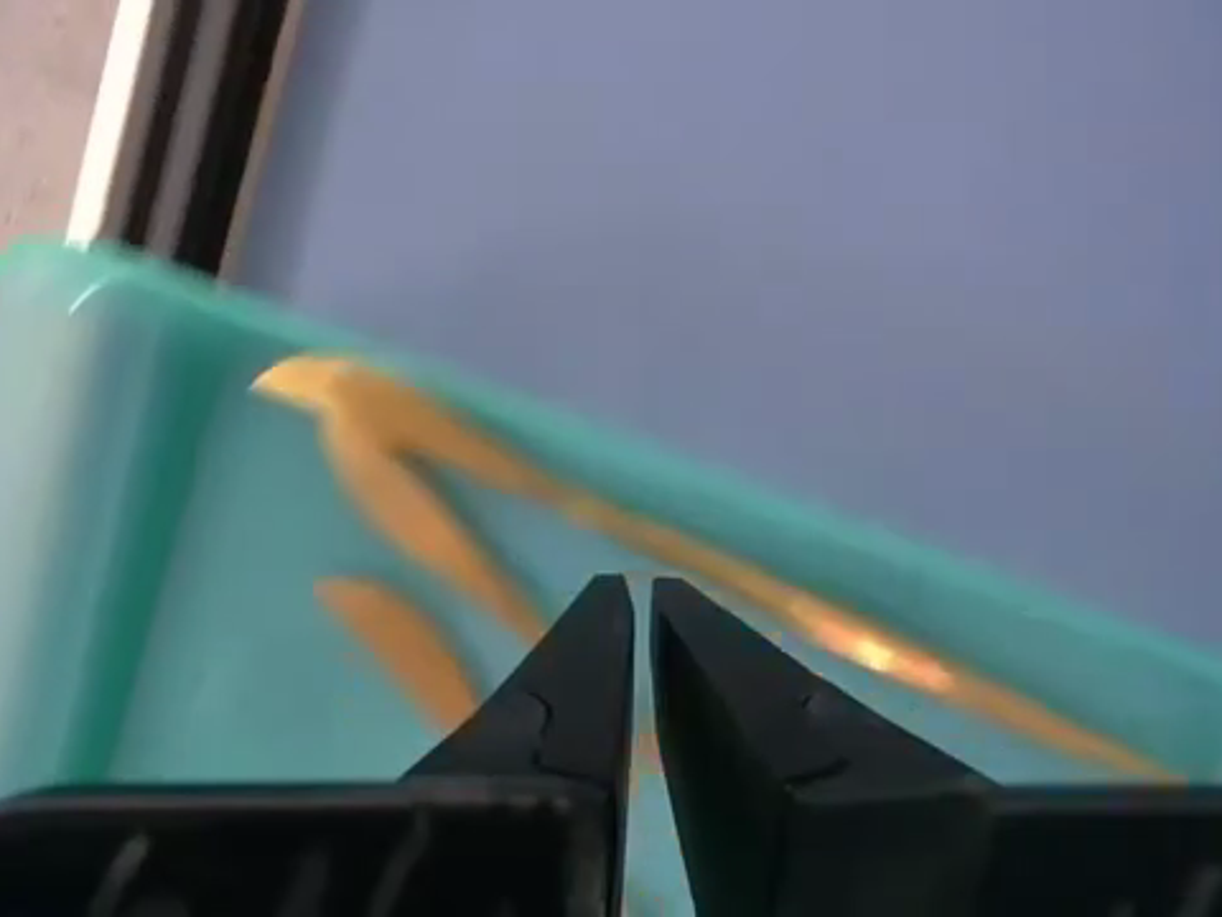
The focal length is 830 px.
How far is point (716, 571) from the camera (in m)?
0.182
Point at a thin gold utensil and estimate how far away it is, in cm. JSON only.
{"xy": [339, 390], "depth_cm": 18.4}
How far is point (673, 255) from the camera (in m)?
0.176
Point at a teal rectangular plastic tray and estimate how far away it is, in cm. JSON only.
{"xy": [118, 648], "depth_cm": 19.4}
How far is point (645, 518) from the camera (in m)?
0.183
